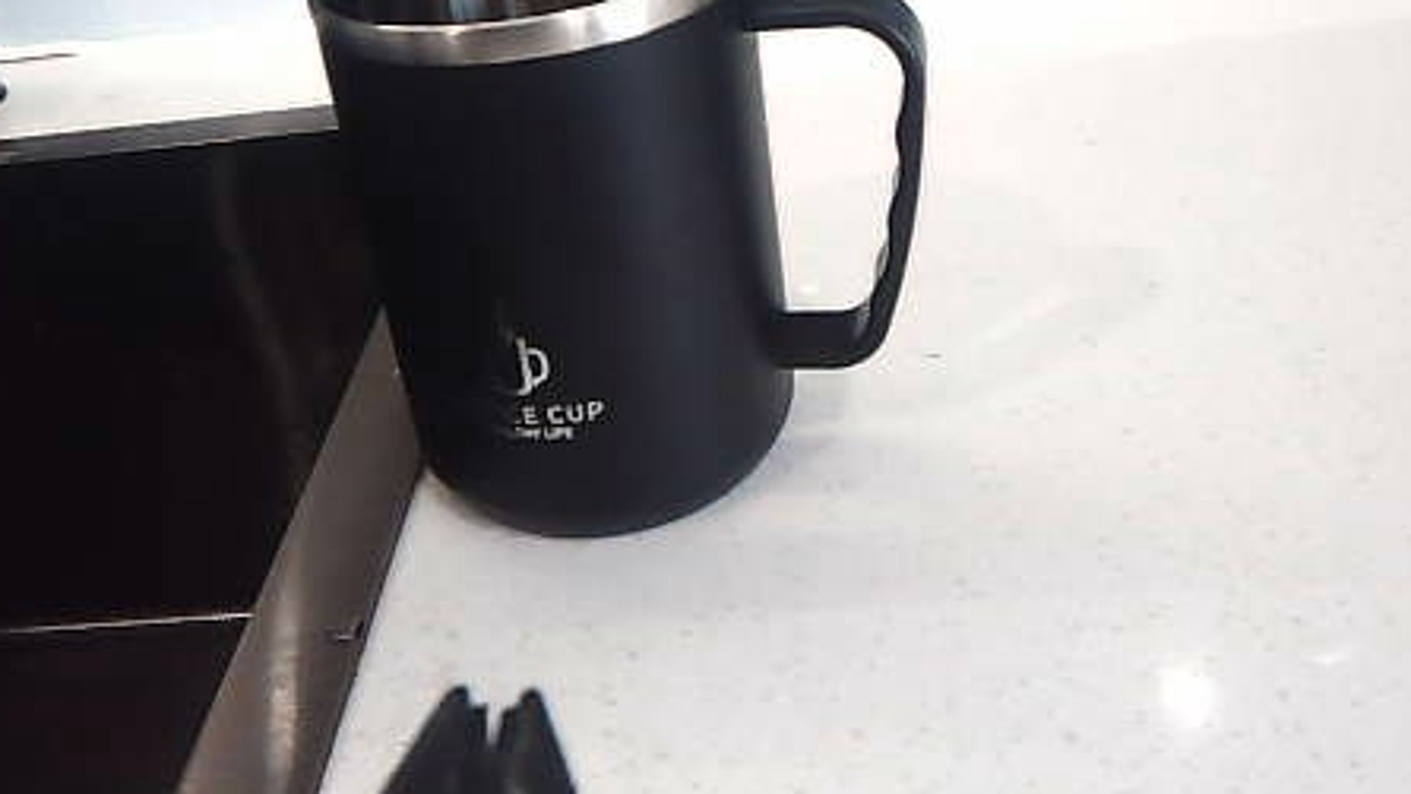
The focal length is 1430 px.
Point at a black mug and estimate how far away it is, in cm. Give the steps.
Location: (571, 245)
Edges: (373, 268), (922, 131)
Size in pixels = sqrt((922 - 373)^2 + (268 - 131)^2) = 566 px
Real size: about 10.8 cm
Depth = focal length * real size / size in pixels = 1430 * 10.8 / 566 = 27.3 cm
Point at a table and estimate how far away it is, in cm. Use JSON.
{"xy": [1251, 482], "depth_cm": 27.5}
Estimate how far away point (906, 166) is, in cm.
27.7
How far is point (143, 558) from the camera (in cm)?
55.7
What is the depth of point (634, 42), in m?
0.24
